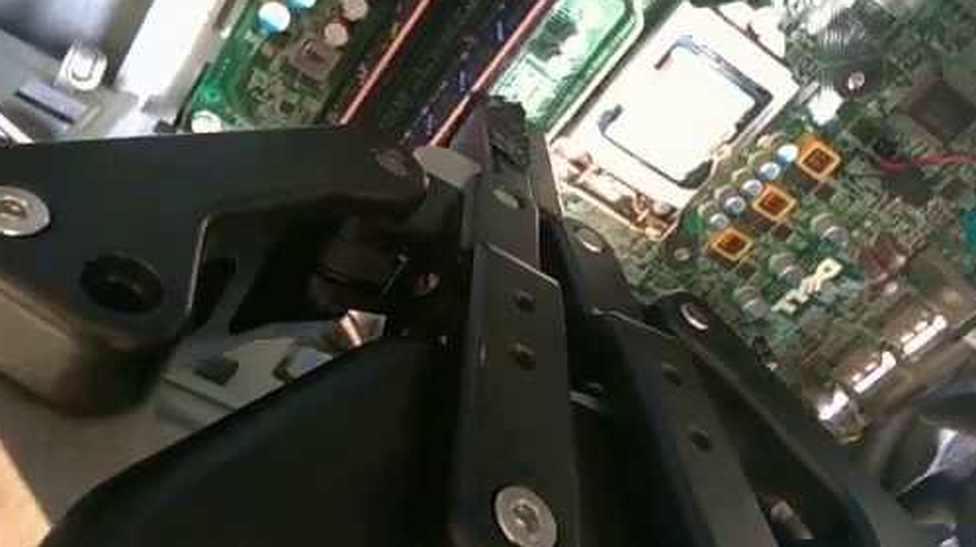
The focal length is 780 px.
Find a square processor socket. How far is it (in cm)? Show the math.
Location: (689, 96)
Edge pixels: (588, 195), (746, 37)
Apparent size = √((746 - 588)² + (195 - 37)²) = 223 px
Actual size ≈ 6.5 cm
Distance = focal length × actual size / apparent size = 780 × 6.5 / 223 = 22.7 cm
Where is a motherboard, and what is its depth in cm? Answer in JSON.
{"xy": [800, 61], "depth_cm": 22.2}
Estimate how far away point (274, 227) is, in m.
0.093
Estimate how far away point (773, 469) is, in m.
0.096
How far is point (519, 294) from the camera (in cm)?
9.3
